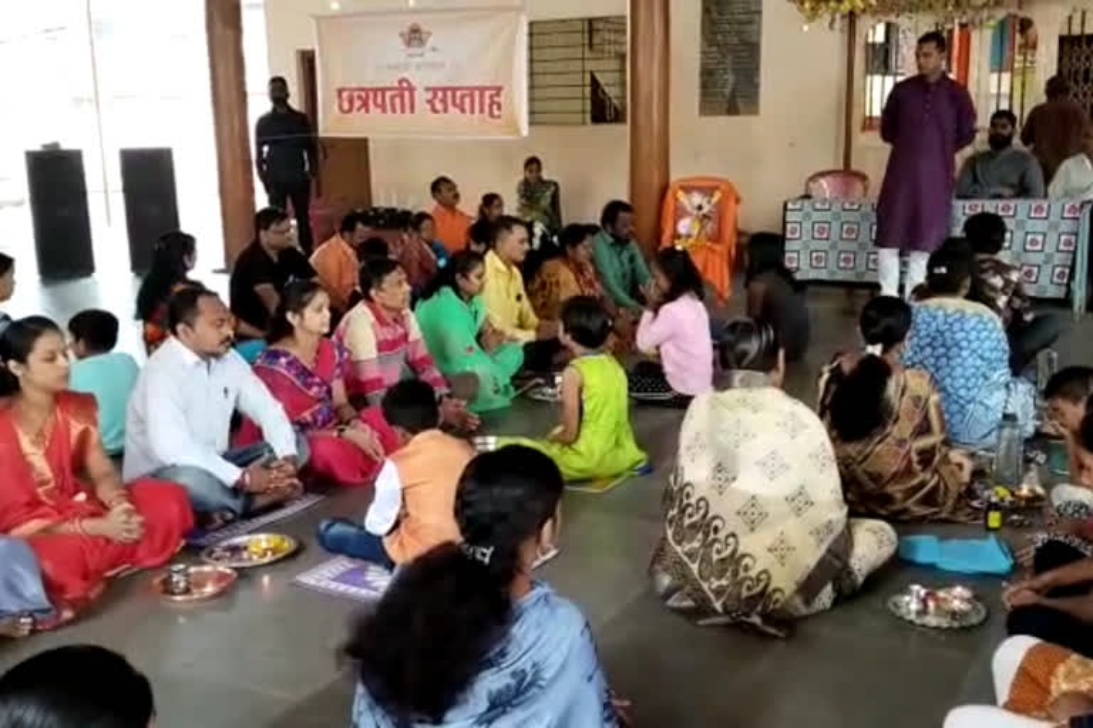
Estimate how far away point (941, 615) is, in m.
3.338
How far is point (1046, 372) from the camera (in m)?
5.645
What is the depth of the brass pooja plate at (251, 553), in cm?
390.0
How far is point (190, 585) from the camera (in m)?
3.658
